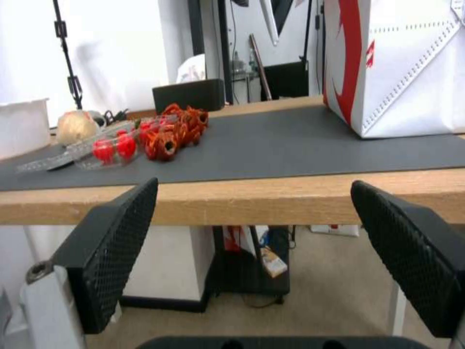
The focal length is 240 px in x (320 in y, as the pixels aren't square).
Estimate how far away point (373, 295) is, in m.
1.144
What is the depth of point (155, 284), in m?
1.224
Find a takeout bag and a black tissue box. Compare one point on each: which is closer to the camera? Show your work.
Takeout bag: pixel (395, 74), depth: about 26.7 cm
Black tissue box: pixel (204, 93), depth: about 78.3 cm
Depths: 26.7 < 78.3
Closer to the camera: takeout bag
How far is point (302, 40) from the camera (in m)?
2.564
